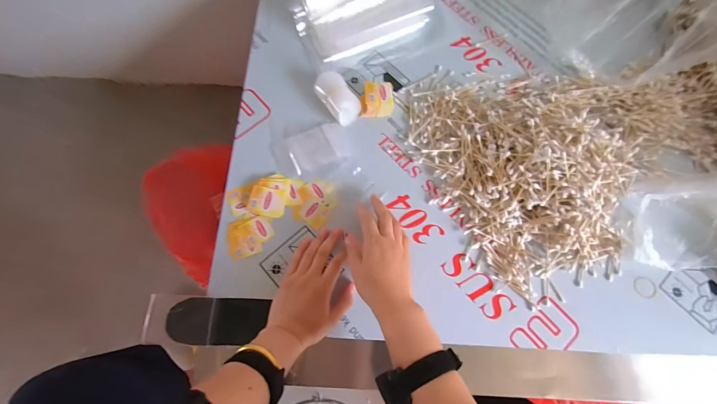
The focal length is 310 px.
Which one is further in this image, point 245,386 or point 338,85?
point 338,85

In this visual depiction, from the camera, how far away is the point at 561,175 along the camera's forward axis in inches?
17.29

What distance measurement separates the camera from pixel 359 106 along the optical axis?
1.714ft

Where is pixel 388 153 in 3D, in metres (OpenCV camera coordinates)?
(0.051, -0.082, 0.518)

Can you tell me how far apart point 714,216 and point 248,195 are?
0.68 meters

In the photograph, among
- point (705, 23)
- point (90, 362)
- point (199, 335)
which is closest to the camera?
point (199, 335)

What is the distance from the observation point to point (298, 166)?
49.9cm

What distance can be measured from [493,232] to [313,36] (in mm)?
469

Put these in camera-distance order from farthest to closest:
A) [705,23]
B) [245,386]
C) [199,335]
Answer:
1. [705,23]
2. [199,335]
3. [245,386]

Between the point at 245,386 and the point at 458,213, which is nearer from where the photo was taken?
the point at 245,386

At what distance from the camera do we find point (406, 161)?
0.51 meters

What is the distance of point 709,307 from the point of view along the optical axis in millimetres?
461

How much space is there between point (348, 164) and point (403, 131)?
11.4 cm

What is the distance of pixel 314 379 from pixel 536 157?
510mm

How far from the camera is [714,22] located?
1.536ft

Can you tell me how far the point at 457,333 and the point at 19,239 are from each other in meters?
0.60

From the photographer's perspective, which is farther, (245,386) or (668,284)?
(668,284)

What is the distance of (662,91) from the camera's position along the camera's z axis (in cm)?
55.2

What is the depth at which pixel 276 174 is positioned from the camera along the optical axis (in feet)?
1.65

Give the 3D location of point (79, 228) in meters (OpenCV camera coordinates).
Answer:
(-0.449, 0.042, 0.492)

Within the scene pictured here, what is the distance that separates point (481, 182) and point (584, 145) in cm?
14.8

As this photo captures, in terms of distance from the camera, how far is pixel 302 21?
0.57 meters

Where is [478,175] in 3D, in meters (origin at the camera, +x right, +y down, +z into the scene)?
(0.192, -0.043, 0.489)
